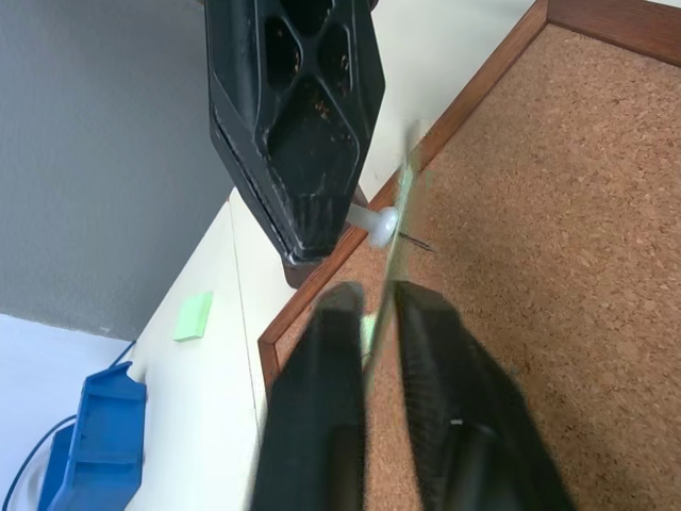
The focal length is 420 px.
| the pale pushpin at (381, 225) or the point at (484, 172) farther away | point at (484, 172) |
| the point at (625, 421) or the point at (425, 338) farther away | point at (625, 421) |
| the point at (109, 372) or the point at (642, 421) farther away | point at (109, 372) |
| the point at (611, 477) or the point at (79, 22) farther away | point at (79, 22) |
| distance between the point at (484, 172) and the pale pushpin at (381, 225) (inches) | 4.7 |
